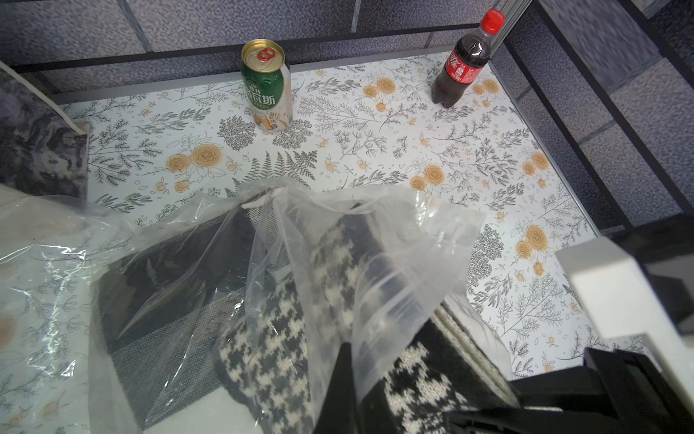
- For the log: distance between the green can at (266, 86) and the cola bottle at (465, 60)?
- About 337 millimeters.
- camera to the green can at (266, 86) distance pls
- About 321 millimeters.
- How far is it from the spot at pixel (470, 68) over to the spot at pixel (525, 232)?
- About 295 millimeters.
- At what distance from the camera does the spot at pixel (583, 147) appear?
- About 533 millimeters.
- How far away does the cola bottle at (465, 60) sit from the point where this was shot?
- About 419 millimeters.
- Looking at this photo, would you say the spot at pixel (583, 200) is nearer to the camera than the spot at pixel (374, 415)? Reply YES or NO.
- NO.
- Tell me the distance between the camera and the spot at pixel (270, 374).
- About 234 millimeters.
- Could you work out the distance between the spot at pixel (374, 415) and the spot at pixel (270, 374)?
- About 214 millimeters.
